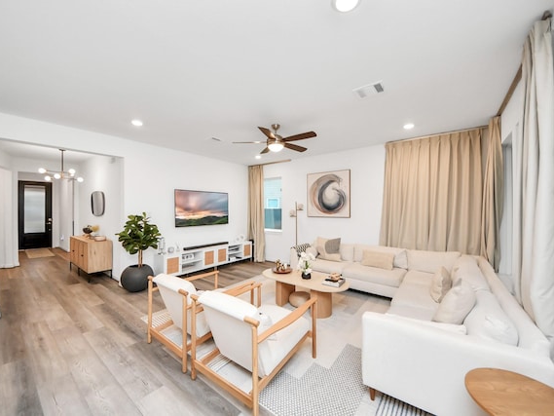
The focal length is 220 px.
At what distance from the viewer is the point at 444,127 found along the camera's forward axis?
3.45 m

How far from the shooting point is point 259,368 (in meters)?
1.69

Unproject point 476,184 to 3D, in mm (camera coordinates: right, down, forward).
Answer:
(3044, -355, 3465)

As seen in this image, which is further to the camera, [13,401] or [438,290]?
[438,290]

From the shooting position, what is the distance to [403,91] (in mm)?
2403

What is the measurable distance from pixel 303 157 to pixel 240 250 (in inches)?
112

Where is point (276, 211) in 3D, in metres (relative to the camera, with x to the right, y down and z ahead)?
(-0.04, 0.11, 6.06)

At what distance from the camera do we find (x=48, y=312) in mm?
3015

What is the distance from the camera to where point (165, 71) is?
2.05 meters

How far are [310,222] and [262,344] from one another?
3.89m

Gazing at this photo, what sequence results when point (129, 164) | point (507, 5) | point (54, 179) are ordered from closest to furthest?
point (507, 5) < point (129, 164) < point (54, 179)

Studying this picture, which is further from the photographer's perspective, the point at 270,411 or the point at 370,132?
the point at 370,132

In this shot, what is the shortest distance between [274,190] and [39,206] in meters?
7.80

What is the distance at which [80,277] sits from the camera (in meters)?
4.53

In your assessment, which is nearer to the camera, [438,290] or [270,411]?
[270,411]

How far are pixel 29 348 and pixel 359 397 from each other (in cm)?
319

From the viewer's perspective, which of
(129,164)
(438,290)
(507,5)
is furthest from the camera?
(129,164)

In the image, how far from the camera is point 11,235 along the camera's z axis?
17.2ft

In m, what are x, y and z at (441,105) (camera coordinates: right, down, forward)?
(2.00, -1.24, 2.76)

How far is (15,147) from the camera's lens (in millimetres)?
4712

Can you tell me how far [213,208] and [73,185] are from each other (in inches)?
176

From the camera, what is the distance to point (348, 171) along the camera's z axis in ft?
15.6

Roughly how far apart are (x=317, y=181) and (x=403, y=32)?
11.9 ft
